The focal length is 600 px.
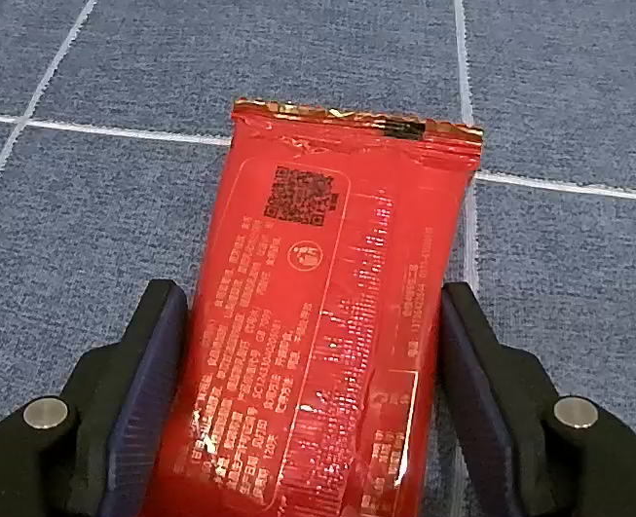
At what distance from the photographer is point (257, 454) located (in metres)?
0.102

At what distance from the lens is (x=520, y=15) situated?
0.179 m

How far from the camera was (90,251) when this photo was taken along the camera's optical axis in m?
0.136

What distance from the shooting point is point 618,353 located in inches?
4.91

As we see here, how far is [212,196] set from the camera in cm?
14.4

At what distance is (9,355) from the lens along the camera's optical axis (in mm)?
122

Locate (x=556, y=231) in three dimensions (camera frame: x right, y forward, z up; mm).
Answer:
(59, 141, 5)

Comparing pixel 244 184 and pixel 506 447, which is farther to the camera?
pixel 244 184

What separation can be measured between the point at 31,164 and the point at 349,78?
0.092m

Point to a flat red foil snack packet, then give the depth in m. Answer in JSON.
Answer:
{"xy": [324, 343], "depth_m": 0.111}

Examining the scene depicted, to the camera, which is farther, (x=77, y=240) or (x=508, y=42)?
(x=508, y=42)

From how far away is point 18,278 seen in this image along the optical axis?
0.131 meters

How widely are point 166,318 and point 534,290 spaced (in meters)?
0.082

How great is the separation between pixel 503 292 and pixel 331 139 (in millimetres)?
53

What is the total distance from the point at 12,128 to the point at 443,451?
5.50 inches

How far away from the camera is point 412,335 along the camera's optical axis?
11.2cm

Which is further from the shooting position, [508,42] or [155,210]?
[508,42]

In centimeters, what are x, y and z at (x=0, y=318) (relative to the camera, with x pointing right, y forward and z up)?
(-7.3, 12.6, -1.7)
